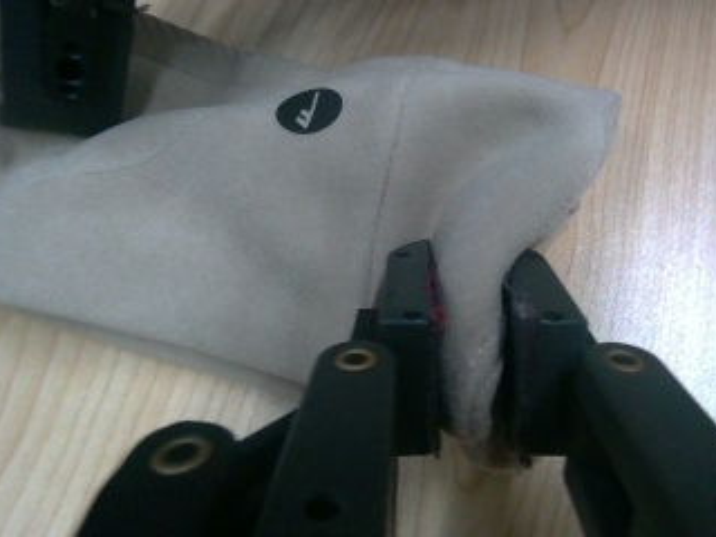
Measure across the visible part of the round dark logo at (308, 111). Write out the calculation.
Physical size ≈ 1.6 cm
Endpoints: (282, 125), (338, 97)
Size in the image = √((338 - 282)² + (125 - 97)²) = 63 px
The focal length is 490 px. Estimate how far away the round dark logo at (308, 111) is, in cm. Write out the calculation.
Depth = focal length · physical size / size in the image = 490 · 1.6 / 63 = 12.4 cm
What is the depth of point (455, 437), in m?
0.089
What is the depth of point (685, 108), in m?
0.127
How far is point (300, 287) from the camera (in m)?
0.105
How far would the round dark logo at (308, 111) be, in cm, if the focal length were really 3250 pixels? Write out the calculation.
Depth = focal length · physical size / size in the image = 3250 · 1.6 / 63 = 82.5 cm
